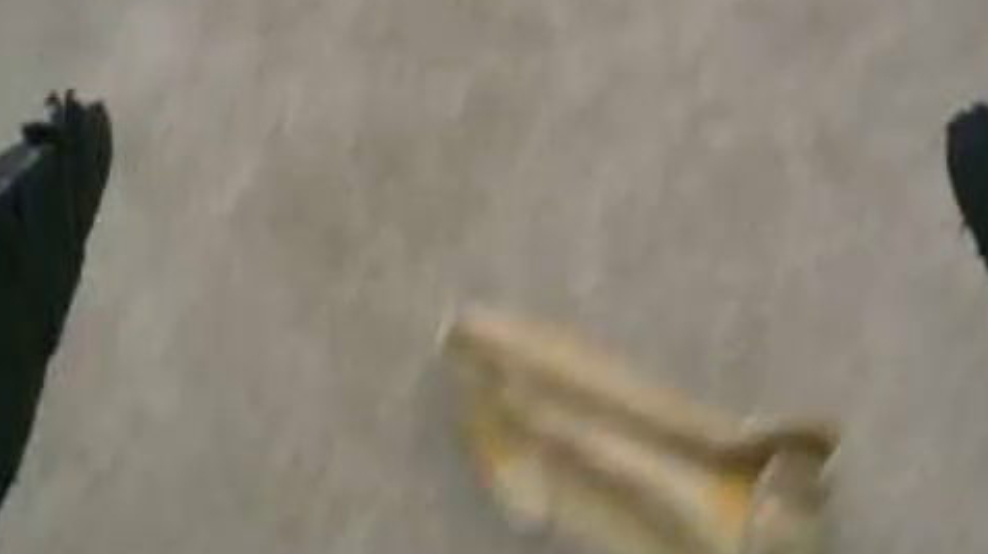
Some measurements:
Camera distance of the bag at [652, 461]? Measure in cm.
Approx. 45.9 cm
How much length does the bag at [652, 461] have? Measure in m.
Approx. 0.176 m
